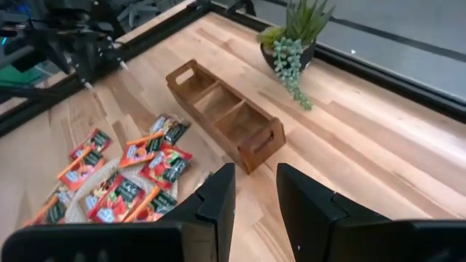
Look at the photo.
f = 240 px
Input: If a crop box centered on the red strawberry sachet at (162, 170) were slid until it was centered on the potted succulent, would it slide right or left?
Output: right
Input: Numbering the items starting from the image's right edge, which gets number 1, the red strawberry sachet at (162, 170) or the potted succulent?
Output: the potted succulent
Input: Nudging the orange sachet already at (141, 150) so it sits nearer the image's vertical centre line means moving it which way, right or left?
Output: right
